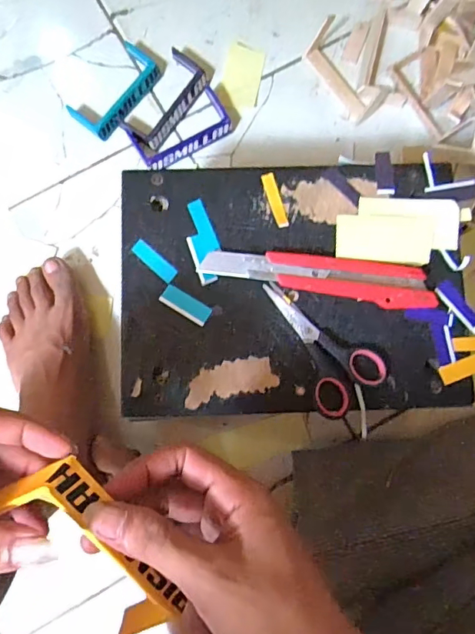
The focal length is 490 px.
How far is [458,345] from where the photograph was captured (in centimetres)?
38.9

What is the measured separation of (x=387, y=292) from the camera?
38.9 cm

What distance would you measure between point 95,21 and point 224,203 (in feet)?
1.09

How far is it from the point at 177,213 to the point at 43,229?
21.0 cm

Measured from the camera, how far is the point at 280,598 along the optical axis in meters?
0.23

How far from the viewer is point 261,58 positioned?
0.56m

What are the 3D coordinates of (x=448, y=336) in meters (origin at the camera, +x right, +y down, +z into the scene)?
(0.167, 0.016, 0.388)

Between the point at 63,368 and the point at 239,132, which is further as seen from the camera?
the point at 239,132

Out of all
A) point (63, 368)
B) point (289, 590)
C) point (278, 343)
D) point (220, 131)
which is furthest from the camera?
point (220, 131)

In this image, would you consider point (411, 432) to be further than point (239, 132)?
No

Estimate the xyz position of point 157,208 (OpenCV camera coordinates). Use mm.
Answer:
(-66, -90, 404)

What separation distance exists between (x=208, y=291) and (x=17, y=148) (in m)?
0.32

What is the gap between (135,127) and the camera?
548mm

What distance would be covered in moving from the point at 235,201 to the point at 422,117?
0.27 m

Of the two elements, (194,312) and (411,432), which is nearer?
(194,312)

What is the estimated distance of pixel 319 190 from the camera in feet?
1.33

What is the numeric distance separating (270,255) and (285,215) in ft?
0.12

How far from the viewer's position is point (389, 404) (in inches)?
15.30

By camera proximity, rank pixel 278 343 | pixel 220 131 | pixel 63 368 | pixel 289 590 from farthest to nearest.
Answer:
pixel 220 131
pixel 63 368
pixel 278 343
pixel 289 590

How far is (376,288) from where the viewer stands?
0.39 m

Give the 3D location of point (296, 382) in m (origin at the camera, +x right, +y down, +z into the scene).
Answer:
(0.046, 0.051, 0.382)

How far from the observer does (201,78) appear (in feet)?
1.80

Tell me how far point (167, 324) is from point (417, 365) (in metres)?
0.20
